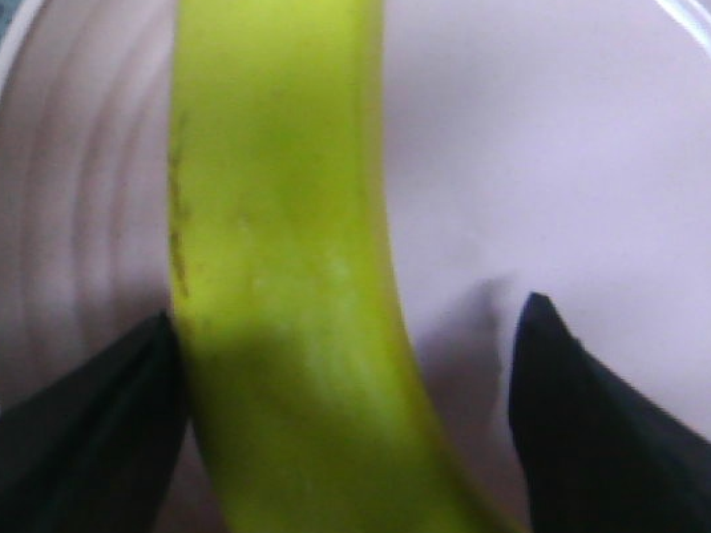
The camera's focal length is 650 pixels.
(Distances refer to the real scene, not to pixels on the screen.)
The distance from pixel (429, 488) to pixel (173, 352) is 45 millimeters.
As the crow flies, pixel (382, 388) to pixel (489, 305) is 53 millimeters.
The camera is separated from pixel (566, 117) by 149 millimeters.
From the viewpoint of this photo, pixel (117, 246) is 128 millimeters away.
